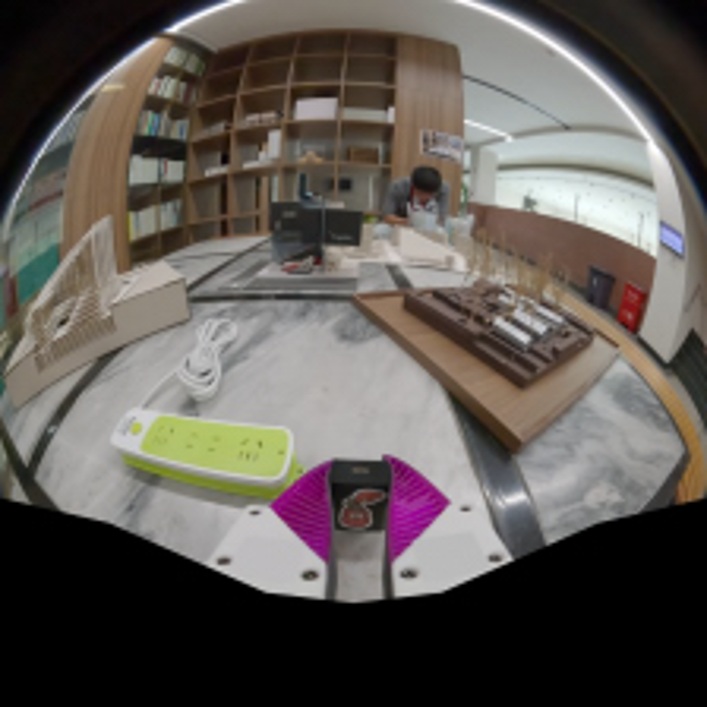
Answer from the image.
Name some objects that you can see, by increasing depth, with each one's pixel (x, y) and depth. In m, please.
- green white power strip: [222, 456]; 0.198 m
- wooden board: [512, 415]; 0.288 m
- black computer monitor: [342, 228]; 0.655 m
- black computer monitor: [295, 228]; 0.780 m

